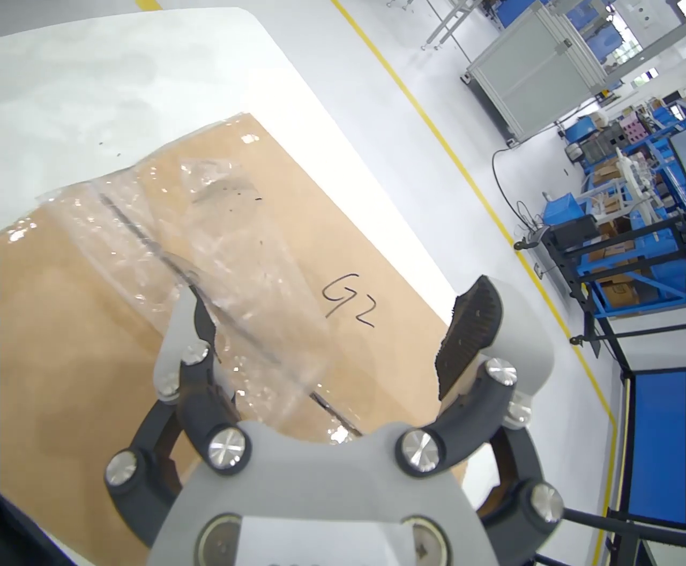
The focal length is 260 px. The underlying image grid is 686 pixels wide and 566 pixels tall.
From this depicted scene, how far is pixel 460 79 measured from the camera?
8.307 feet

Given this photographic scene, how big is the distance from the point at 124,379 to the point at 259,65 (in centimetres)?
51.3

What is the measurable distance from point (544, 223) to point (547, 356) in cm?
311.3

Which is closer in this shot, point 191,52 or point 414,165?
point 191,52

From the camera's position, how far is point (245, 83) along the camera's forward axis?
15.75 inches

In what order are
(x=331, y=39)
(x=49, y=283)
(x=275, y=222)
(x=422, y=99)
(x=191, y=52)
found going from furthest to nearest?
(x=422, y=99), (x=331, y=39), (x=191, y=52), (x=275, y=222), (x=49, y=283)

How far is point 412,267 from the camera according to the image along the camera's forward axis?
45.5cm

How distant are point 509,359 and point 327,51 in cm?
213.4

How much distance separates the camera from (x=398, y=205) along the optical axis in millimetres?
1493

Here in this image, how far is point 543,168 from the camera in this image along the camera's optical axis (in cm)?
293.3

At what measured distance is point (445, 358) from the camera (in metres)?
0.09

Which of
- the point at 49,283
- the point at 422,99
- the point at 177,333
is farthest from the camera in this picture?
the point at 422,99

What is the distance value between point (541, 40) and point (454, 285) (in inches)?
99.64

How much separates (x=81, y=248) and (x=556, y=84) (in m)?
3.50

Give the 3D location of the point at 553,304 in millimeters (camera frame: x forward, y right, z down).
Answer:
(2062, 1911, 227)

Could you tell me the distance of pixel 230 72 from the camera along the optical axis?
0.39m

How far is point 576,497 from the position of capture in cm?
153.1

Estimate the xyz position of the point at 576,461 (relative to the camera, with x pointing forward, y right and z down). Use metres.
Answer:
(1.644, 1.786, 1.314)

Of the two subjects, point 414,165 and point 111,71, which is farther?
point 414,165

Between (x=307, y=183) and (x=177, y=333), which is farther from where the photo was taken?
(x=307, y=183)

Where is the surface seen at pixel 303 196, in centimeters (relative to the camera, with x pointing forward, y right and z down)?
(19.5, -2.0, -6.1)

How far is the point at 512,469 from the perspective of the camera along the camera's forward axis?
0.219 ft

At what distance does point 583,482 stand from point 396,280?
2.72 meters
